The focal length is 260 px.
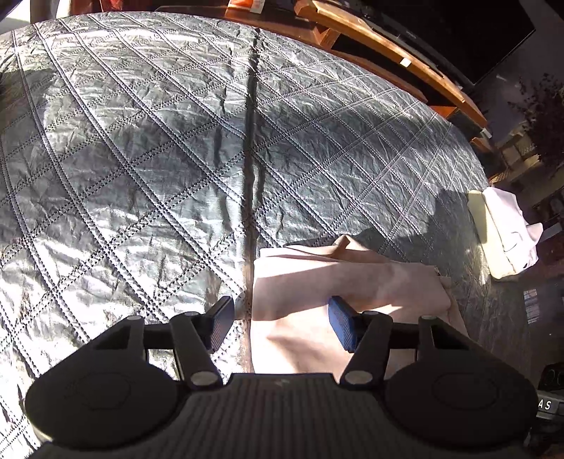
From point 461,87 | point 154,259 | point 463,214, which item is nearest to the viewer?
point 154,259

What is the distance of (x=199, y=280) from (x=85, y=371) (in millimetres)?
117

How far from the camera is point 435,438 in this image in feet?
0.113

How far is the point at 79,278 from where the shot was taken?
0.437 feet

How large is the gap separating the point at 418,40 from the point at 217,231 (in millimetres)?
1232

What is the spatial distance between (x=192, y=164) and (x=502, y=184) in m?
2.840

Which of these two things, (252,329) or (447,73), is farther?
(447,73)

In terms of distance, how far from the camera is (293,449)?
0.038 metres

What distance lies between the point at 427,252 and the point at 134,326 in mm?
295

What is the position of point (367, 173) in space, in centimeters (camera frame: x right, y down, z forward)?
(9.9, -7.6, 28.3)

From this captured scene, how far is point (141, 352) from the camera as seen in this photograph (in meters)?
0.068

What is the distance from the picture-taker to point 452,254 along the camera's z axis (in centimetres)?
29.5

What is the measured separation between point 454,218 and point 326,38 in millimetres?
772

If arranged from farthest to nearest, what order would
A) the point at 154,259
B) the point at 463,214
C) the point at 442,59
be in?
the point at 442,59, the point at 463,214, the point at 154,259

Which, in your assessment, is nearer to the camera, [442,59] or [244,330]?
[244,330]

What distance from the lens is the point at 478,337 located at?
259mm

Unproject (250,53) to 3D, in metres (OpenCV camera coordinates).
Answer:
(-0.043, -0.260, 0.299)

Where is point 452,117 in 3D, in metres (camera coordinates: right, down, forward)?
(0.858, -0.610, 1.002)

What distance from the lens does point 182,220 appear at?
0.179 meters

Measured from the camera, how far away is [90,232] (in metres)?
0.148

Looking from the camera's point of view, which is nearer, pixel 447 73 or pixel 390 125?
pixel 390 125

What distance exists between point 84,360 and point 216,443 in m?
0.048

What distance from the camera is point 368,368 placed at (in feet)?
0.206
